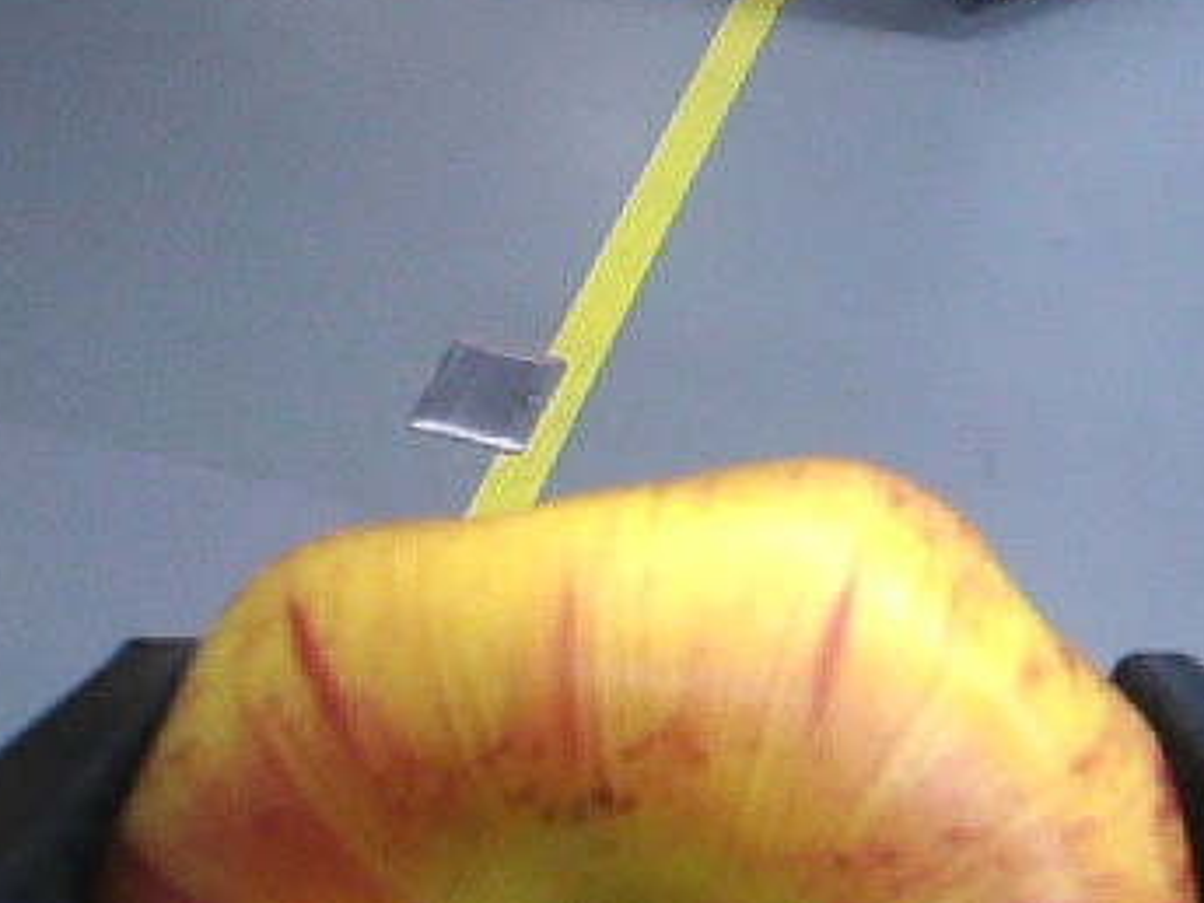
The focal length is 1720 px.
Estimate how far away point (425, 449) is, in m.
1.564
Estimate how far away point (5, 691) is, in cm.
143.1
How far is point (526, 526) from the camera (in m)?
0.100
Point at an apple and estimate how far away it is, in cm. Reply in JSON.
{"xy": [666, 859], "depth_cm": 9.3}
